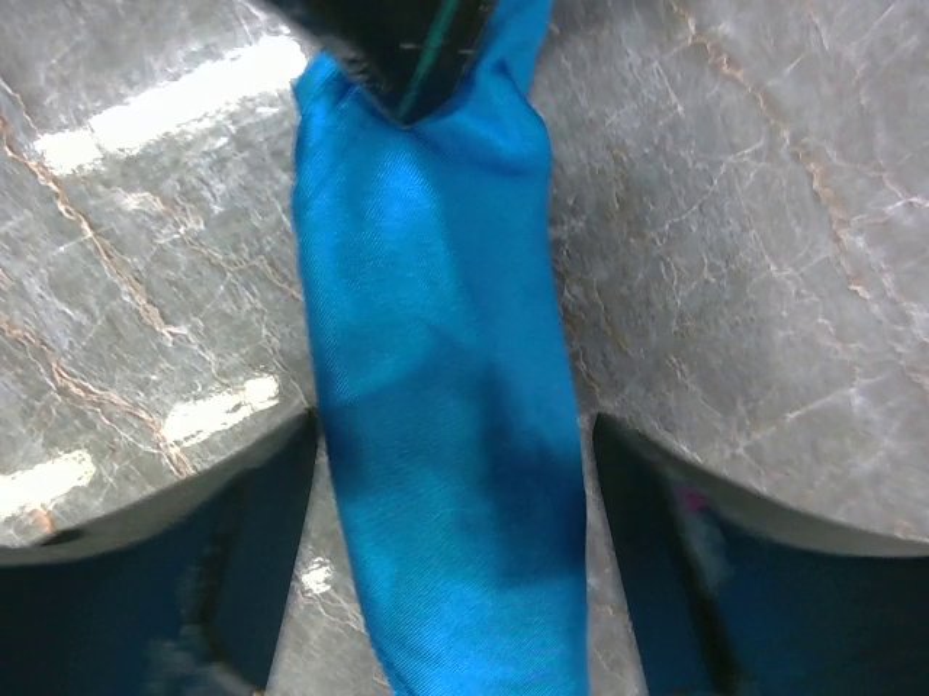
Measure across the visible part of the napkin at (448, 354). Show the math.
True span: about 5.8 cm
Edge pixels: (314, 364), (566, 346)
Apparent span = sqrt((566 - 314)^2 + (364 - 346)^2) = 253 px
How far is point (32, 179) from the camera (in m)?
0.129
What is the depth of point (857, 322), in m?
0.160
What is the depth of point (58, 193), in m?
0.131
